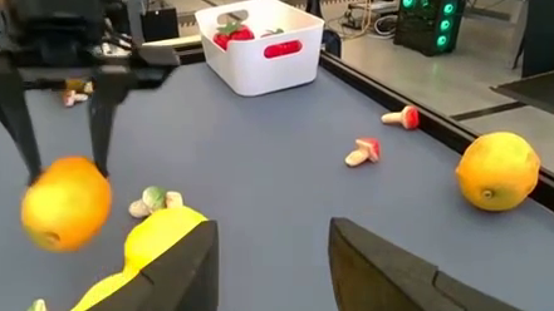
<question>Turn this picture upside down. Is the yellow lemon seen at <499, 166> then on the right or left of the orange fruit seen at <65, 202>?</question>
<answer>Left.</answer>
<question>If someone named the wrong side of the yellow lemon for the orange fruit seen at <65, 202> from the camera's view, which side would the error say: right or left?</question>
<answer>Right.</answer>
